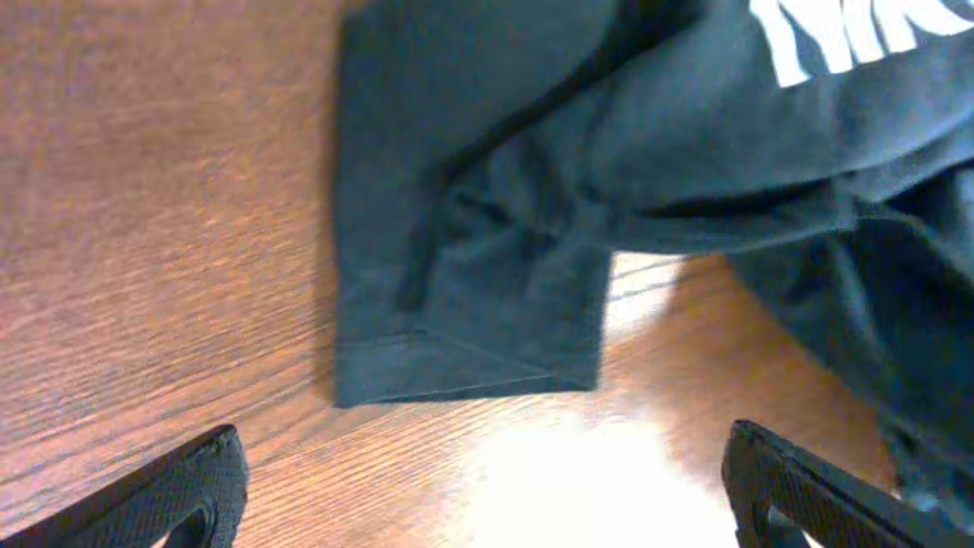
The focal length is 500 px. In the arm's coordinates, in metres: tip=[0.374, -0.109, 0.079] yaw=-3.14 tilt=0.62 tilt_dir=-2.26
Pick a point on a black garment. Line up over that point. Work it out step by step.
Black garment: at (572, 130)
Going straight down, the gripper lands at: (381, 369)
Offset right in the image ≈ 0.070 m
Offset up in the image ≈ 0.091 m
Image right, in the arm's axes = (cos(yaw), sin(yaw)) = (cos(-3.14), sin(-3.14)) = (-1.000, -0.002)
Image up, in the arm's axes = (-sin(yaw), cos(yaw)) = (0.002, -1.000)
Move = offset right × image right + offset up × image up = 0.070 × (-1.000, -0.002) + 0.091 × (0.002, -1.000) = (-0.070, -0.091) m
New position = tip + move = (0.374, -0.109) + (-0.070, -0.091) = (0.304, -0.200) m
Length of the move = √((-0.070)² + (-0.091)²) = 0.115 m
Lined up to begin with (within 0.02 m)? 0.115 ≥ 0.02, so no
